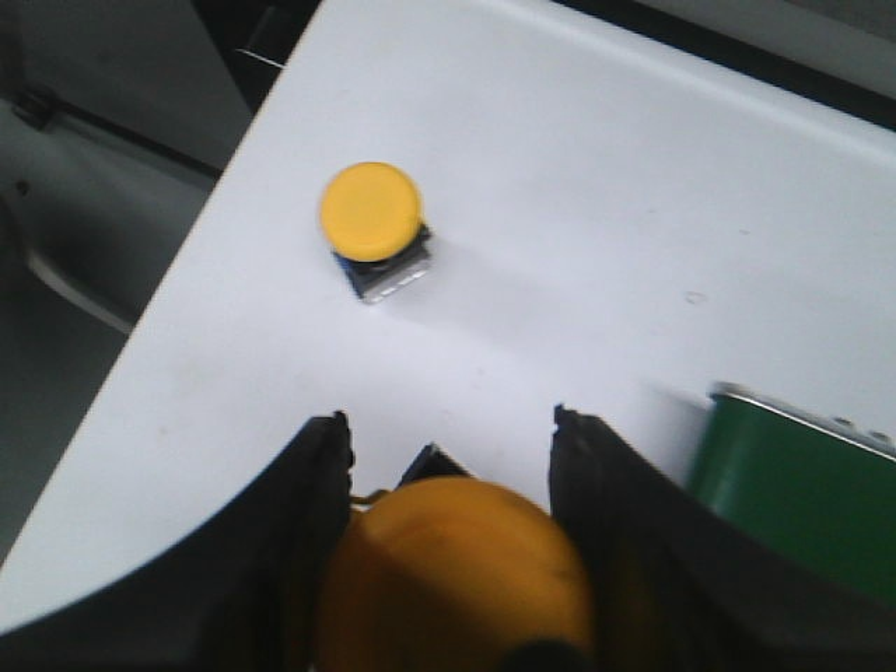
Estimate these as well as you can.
What width must the gripper clear to close on the yellow button near (371, 216)? I need it in centimetres.

3.6 centimetres

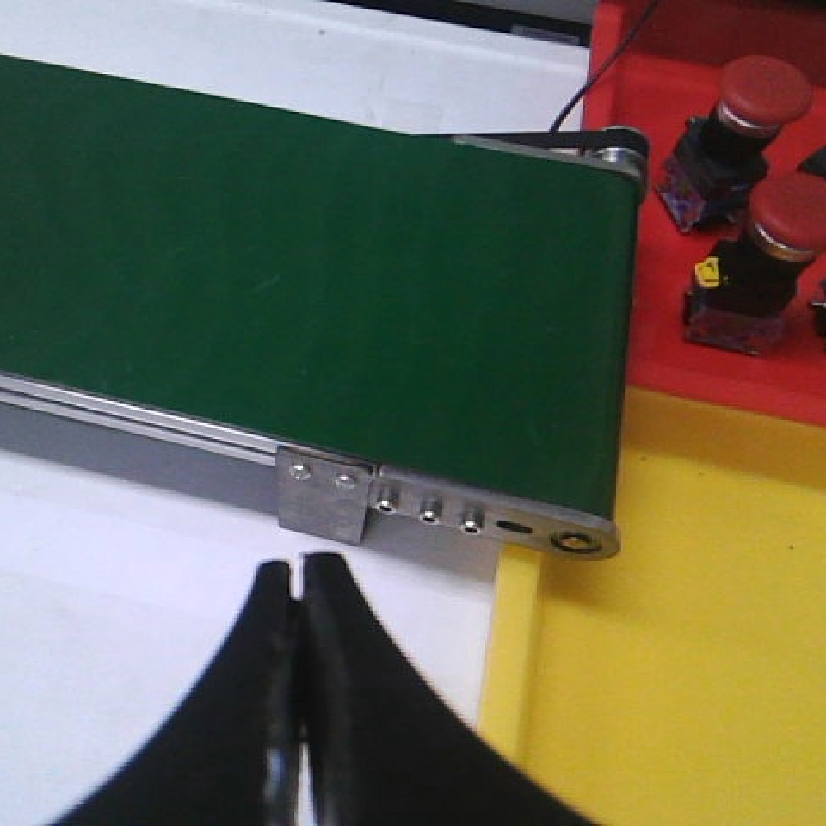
What width must the gripper clear to close on the red button near (764, 90)? I need it in centimetres.

3.6 centimetres

